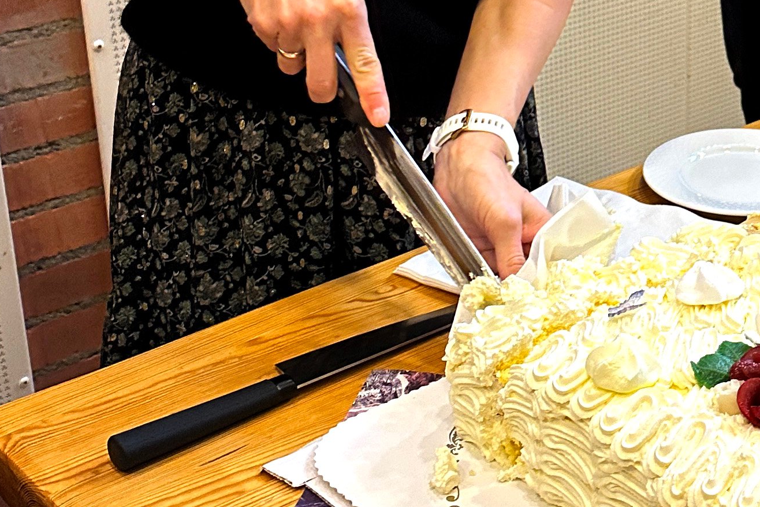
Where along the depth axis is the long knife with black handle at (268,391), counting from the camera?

1.52 m from the camera.

